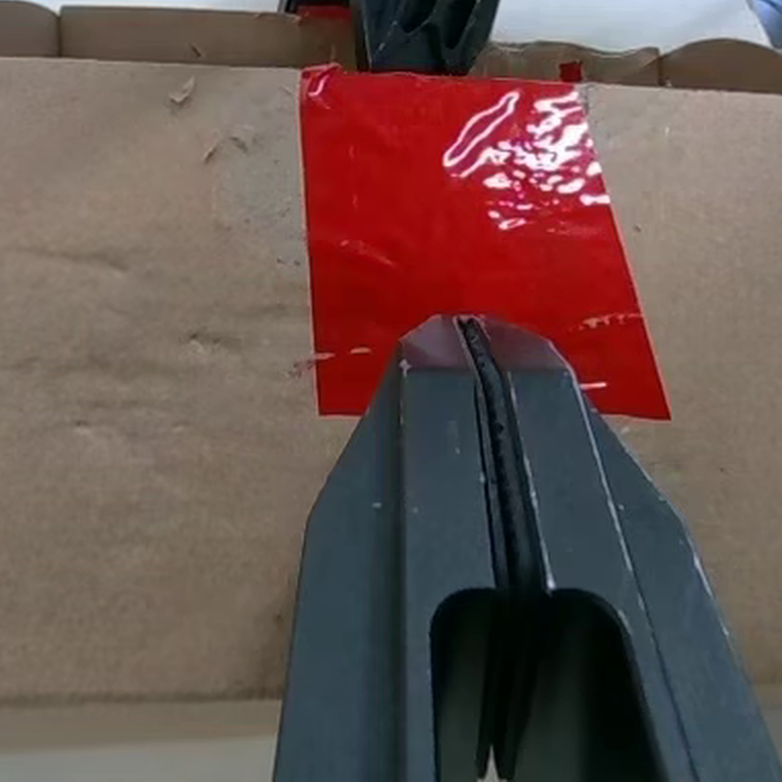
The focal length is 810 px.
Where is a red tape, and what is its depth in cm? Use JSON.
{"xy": [456, 198], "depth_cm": 12.1}
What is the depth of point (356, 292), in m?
0.112
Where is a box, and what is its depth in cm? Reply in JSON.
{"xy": [64, 454], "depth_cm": 9.6}
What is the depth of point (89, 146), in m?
0.120
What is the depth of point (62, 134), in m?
0.121
